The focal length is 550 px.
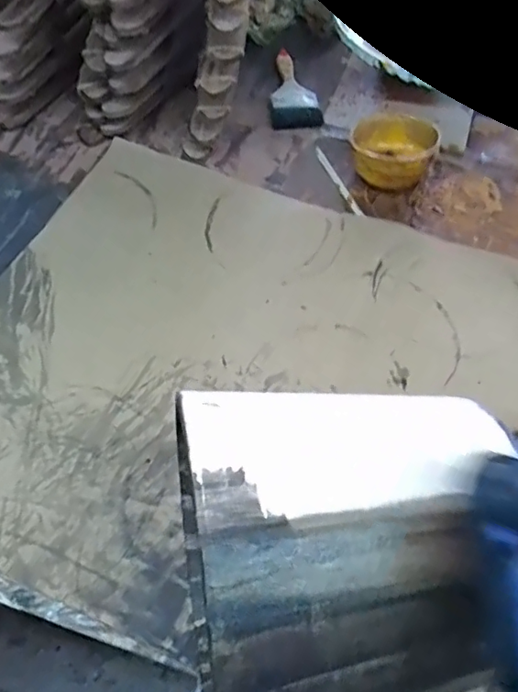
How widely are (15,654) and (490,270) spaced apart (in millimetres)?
1125

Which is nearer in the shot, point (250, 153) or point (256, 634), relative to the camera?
point (256, 634)

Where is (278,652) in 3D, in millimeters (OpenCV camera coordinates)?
(9, 142, 255)

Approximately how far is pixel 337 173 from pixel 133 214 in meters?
0.29

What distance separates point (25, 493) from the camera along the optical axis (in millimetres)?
528

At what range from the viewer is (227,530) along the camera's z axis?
262mm

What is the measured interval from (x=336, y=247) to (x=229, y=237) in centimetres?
13.7

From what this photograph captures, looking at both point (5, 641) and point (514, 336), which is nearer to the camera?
point (514, 336)

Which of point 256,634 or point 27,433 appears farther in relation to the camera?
point 27,433

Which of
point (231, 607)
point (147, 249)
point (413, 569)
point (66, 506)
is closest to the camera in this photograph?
point (231, 607)

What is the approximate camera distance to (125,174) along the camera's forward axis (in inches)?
29.02

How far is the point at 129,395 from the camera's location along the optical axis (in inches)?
23.12

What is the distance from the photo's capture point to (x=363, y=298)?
2.138 ft

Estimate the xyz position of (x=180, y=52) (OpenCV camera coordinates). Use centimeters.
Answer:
(-11.1, -41.1, 76.8)

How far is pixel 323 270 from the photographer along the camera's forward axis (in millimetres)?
676

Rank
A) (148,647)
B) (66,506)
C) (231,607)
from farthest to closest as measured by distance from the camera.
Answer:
(66,506) > (148,647) > (231,607)

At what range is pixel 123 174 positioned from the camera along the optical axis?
737mm

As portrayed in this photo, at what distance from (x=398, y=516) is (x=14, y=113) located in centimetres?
77.6

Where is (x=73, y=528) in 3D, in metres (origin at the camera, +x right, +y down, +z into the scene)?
(-0.173, 0.170, 0.511)

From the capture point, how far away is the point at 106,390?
58.8cm

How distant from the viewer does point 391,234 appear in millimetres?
694

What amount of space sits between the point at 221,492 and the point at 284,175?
1.916 ft

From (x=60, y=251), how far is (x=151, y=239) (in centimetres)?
11.1
